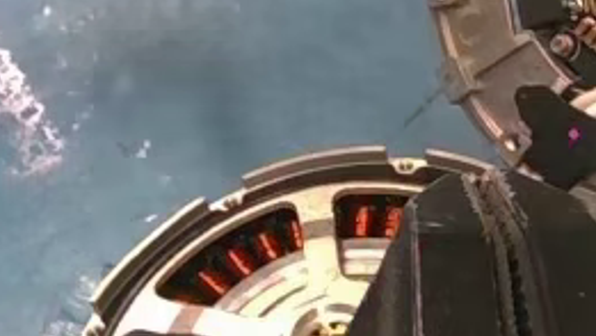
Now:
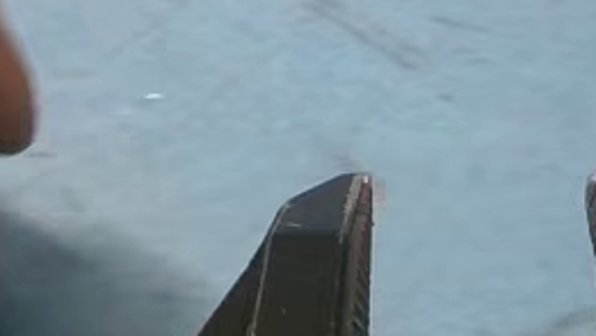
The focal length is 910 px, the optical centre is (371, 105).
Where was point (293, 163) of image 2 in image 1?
out of view
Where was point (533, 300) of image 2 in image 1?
out of view
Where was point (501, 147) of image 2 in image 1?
out of view
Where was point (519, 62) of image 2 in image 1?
out of view
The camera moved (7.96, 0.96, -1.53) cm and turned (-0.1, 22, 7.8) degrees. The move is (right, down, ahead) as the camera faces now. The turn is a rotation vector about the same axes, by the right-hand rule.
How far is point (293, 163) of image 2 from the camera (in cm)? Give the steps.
Same point in image 1: out of view, so can't triangulate
Depth ≈ 21.7 cm
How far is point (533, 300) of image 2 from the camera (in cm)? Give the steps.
Same point in image 1: out of view, so can't triangulate
Depth ≈ 18.8 cm
